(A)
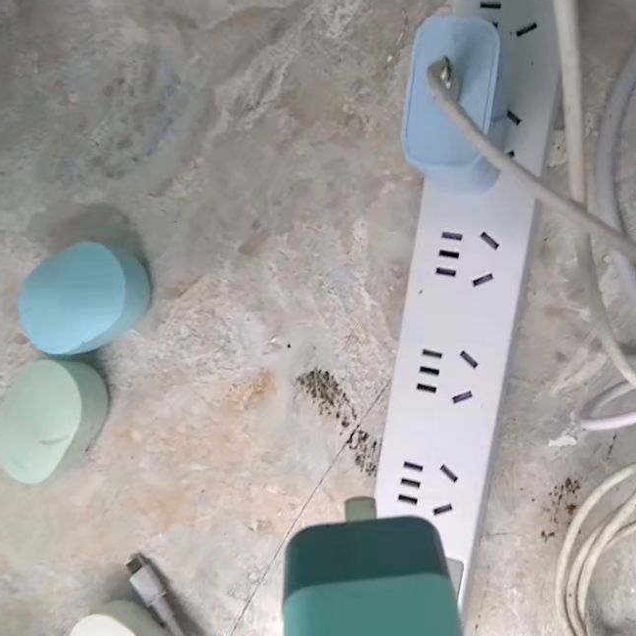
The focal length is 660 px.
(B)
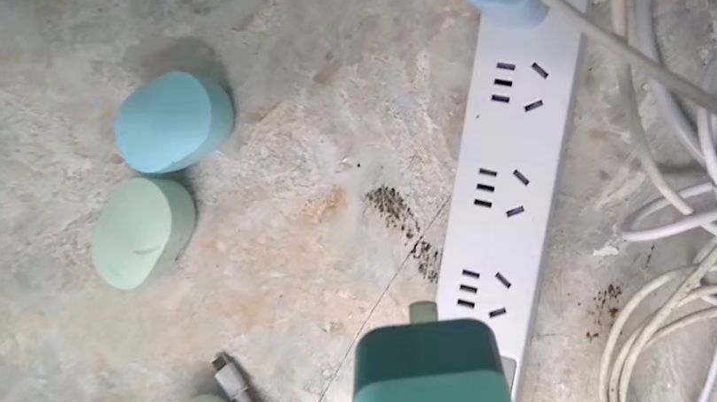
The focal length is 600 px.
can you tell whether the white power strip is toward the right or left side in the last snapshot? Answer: right
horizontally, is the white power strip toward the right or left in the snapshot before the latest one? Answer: right
